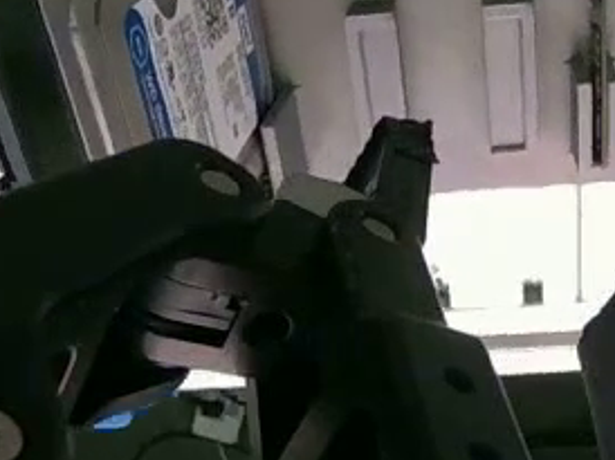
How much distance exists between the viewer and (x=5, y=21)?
0.184m

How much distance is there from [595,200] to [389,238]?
258mm

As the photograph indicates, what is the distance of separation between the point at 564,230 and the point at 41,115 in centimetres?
22.8

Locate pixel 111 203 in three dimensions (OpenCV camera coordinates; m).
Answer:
(-0.020, -0.003, 0.096)

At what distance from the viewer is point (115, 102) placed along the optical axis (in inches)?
8.10

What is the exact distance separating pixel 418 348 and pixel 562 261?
292 mm

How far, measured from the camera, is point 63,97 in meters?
0.190

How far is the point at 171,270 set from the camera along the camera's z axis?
100 millimetres

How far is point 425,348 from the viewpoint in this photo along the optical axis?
8.8cm

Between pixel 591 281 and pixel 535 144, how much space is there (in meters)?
0.078

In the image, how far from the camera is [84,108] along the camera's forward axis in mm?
194

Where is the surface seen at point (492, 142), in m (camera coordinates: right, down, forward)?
(0.068, -0.032, 0.325)

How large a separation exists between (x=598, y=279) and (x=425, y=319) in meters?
0.292

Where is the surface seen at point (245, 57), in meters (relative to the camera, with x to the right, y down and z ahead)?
(-0.019, -0.056, 0.304)

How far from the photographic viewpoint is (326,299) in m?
0.104

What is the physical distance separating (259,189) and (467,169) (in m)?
0.242

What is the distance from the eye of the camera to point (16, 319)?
7.8cm

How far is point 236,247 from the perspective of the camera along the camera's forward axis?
10.3cm
